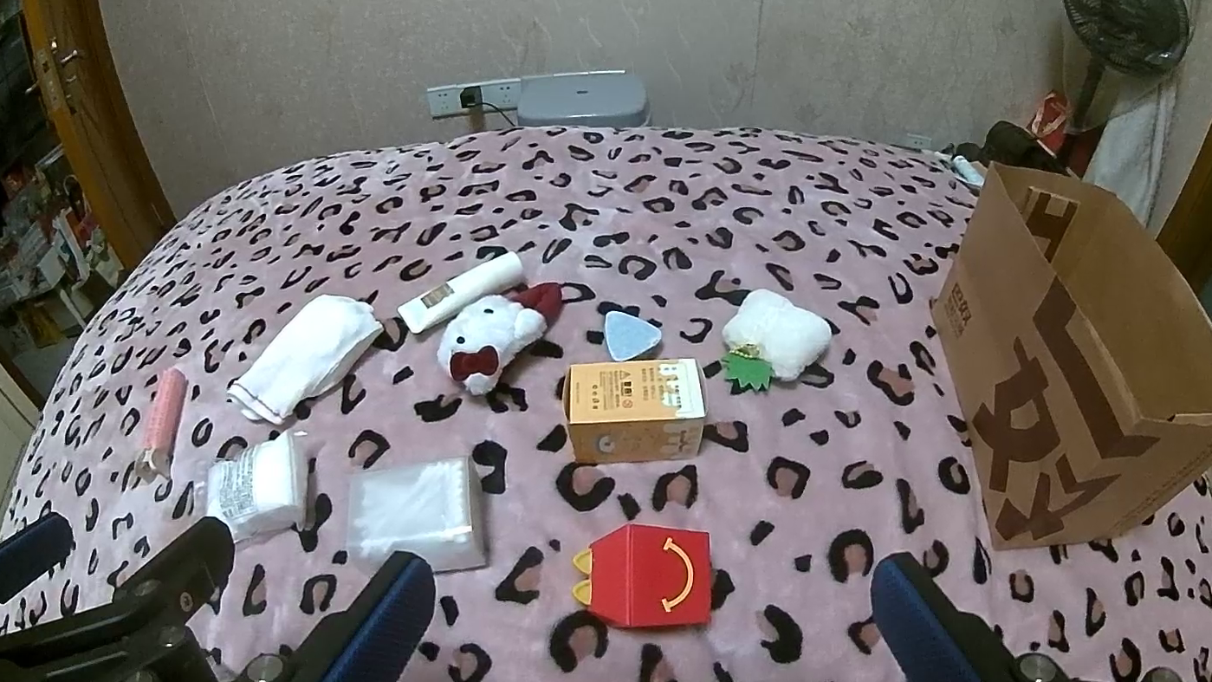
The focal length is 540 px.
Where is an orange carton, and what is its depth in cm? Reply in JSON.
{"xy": [635, 409], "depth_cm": 30.8}
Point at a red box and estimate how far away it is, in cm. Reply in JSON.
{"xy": [651, 574], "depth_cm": 25.4}
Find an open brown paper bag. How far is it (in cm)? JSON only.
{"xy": [1085, 362], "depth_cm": 20.5}
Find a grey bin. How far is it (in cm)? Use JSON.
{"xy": [583, 97], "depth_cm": 96.0}
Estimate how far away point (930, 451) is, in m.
0.34
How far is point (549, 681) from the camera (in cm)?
24.9
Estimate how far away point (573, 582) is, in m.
0.28
